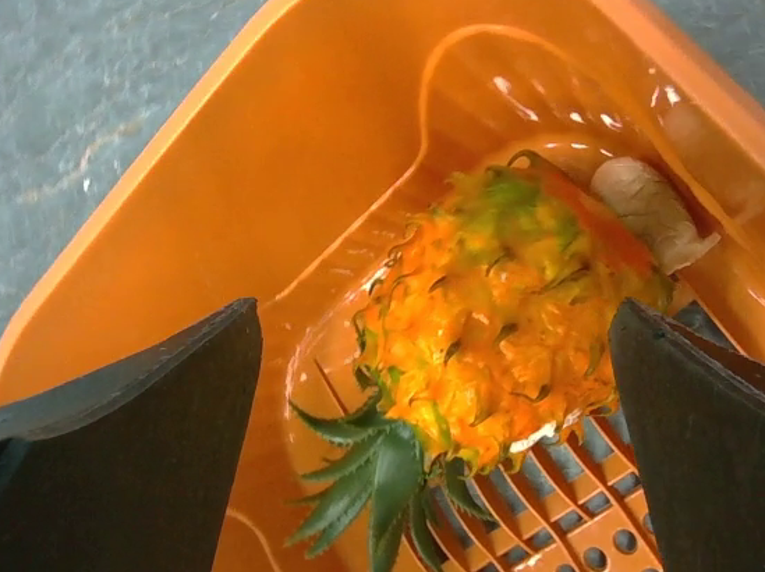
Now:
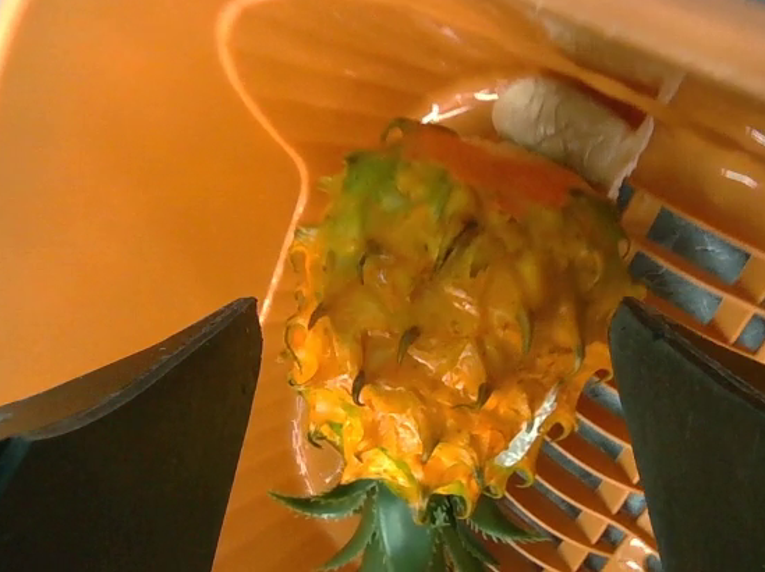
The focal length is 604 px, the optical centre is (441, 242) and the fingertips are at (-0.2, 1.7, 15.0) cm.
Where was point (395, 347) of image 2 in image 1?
[493, 333]
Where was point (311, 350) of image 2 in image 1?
[408, 307]
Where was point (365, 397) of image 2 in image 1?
[450, 360]
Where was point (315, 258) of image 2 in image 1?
[440, 237]
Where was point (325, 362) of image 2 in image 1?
[420, 322]
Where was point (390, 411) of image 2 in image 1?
[458, 377]
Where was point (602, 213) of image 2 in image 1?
[665, 293]
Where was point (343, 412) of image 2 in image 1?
[413, 364]
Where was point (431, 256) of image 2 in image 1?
[545, 277]
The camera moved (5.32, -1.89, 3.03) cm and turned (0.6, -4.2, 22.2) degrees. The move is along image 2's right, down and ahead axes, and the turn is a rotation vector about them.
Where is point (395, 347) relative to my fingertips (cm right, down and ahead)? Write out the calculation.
Match in image 1: (493, 333)
Lens distortion: small
Without the rotation = (493, 333) rotated by (-0.6, 4.2, -22.2) degrees = (569, 305)
Parallax in x = 569 - 395 = 174 px
Pixels from centre = 569 - 441 = 128 px
Depth = (focal length × move right - pixels from centre × move ahead) / parallax = (604 × 5.32 - 128 × 3.03) / 174 = (3213.28 - 387.84) / 174 = 2825.44 / 174 = 16.2 cm
Right of the camera = (x - centre x) × depth / focal length = (395 - 441) × 16.2 / 604 = -1.2 cm
Down from the camera = (y - centre y) × depth / focal length = (347 - 242) × 16.2 / 604 = 2.8 cm
Offset = (right, down, depth) - fingertips = (-1.2, 2.8, 16.2) - (-0.2, 1.7, 15.0) = (-1.0, 1.1, 1.2) cm
If I closed now, would that point be between the fingertips? maybe
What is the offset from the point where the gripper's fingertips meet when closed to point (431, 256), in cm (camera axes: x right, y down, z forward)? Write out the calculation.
Match in image 1: (545, 277)
Lens distortion: small
Without the rotation = (545, 277) rotated by (-0.6, 4.2, -22.2) degrees = (597, 233)
Parallax in x = 597 - 431 = 166 px
Pixels from centre = 597 - 441 = 156 px
Depth = (focal length × move right - pixels from centre × move ahead) / parallax = (604 × 5.32 - 156 × 3.03) / 166 = (3213.28 - 472.68) / 166 = 2740.6 / 166 = 16.5 cm
Right of the camera = (x - centre x) × depth / focal length = (431 - 441) × 16.5 / 604 = -0.3 cm
Down from the camera = (y - centre y) × depth / focal length = (256 - 242) × 16.5 / 604 = 0.4 cm
Offset = (right, down, depth) - fingertips = (-0.3, 0.4, 16.5) - (-0.2, 1.7, 15.0) = (-0.1, -1.3, 1.5) cm
If I closed now, would that point be between the fingertips? no
